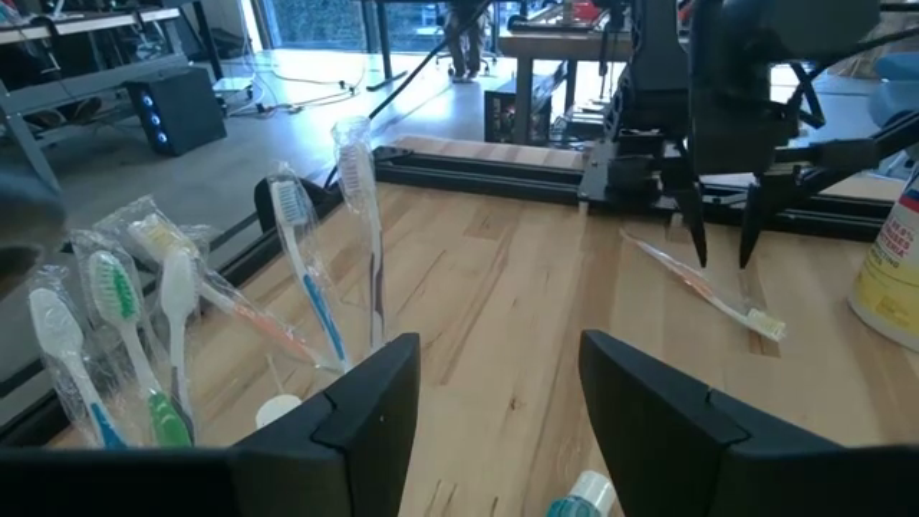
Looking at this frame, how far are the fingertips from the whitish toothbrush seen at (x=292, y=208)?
23.4 centimetres
